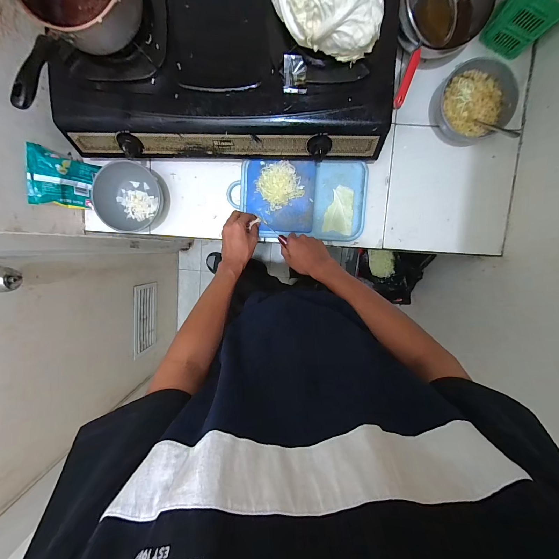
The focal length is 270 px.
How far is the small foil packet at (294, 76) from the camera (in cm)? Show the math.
Edges: (294, 54), (294, 93)
Real span ~ 7.6 cm
Span in pixels = 93 - 54 = 39 px
Depth = focal length * real span / span in pixels = 270 * 7.6 / 39 = 52.6 cm
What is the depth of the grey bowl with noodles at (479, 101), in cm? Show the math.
Edges: (430, 102), (518, 102)
Real span ~ 19.4 cm
Span in pixels = 518 - 430 = 88 px
Depth = focal length * real span / span in pixels = 270 * 19.4 / 88 = 59.5 cm
